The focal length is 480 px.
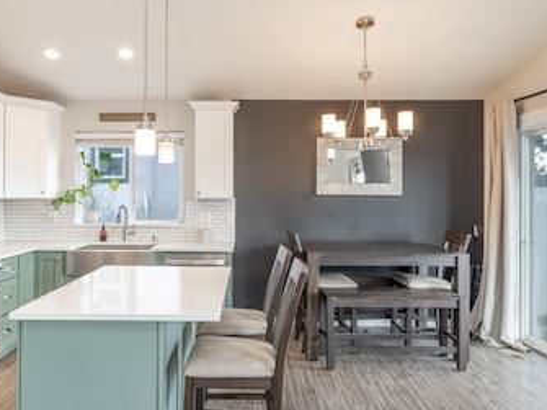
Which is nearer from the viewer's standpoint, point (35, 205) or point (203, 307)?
point (203, 307)

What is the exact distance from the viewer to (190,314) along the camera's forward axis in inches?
78.2

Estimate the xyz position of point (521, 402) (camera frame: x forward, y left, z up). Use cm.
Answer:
(348, -167, -134)

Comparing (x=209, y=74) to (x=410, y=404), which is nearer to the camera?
(x=410, y=404)

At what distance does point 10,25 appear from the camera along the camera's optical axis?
3.72 metres

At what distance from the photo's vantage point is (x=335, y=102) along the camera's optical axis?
5.20 meters

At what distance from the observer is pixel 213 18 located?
3735 mm

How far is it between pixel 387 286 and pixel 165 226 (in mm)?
2373

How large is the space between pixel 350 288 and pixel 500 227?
5.27 ft

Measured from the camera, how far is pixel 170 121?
5160 mm

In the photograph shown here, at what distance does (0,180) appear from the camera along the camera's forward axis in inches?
171

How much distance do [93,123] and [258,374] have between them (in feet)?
12.6

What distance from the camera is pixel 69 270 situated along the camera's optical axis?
4.52m

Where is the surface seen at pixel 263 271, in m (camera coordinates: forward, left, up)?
(5.19, 0.13, -0.71)

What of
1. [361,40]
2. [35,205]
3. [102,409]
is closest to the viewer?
[102,409]

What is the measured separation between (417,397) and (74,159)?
4.01 m

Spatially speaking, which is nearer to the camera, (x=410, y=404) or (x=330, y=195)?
(x=410, y=404)

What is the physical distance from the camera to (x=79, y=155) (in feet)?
16.8

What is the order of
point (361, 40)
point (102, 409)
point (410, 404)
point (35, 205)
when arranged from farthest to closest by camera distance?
point (35, 205) → point (361, 40) → point (410, 404) → point (102, 409)

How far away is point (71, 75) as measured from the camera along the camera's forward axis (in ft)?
15.0

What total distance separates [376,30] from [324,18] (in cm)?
48

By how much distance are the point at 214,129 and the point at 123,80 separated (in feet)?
3.40

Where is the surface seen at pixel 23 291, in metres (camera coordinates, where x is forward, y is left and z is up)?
(4.23, 2.27, -0.78)
